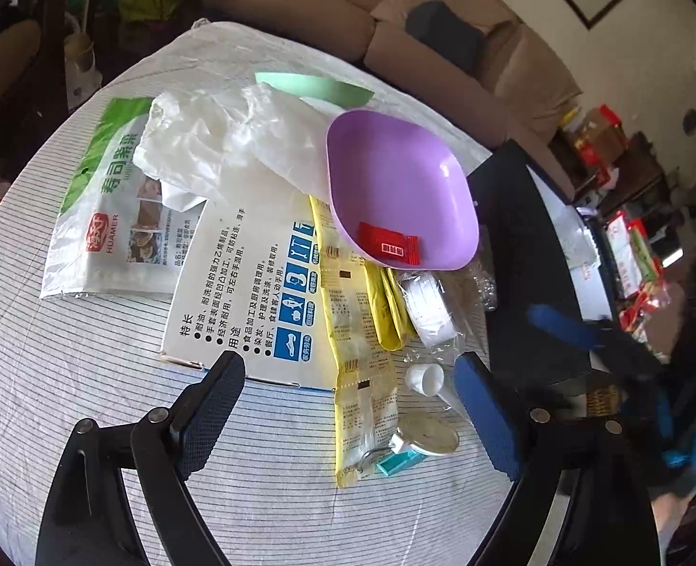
I'm trying to tell which is farther from the camera, point (387, 290) or point (590, 303).
Options: point (387, 290) | point (590, 303)
point (590, 303)

does point (244, 482) exceed 2.6 inches in distance from the camera
Options: Yes | No
Yes

quick check: point (307, 391) or point (170, 392) closer to cam?
Options: point (307, 391) | point (170, 392)
point (170, 392)

Measure how far point (275, 252) and point (244, 482) are from each other.
Options: 3.0 inches | 6.0 inches
6.0 inches

How far does point (358, 135) lie from the point of view of this shot?
Options: 8.1 inches | 15.3 inches
8.1 inches

Camera distance of point (275, 252)?
Options: 2.5 inches | 4.4 inches | 7.6 inches | 13.0 inches
7.6 inches

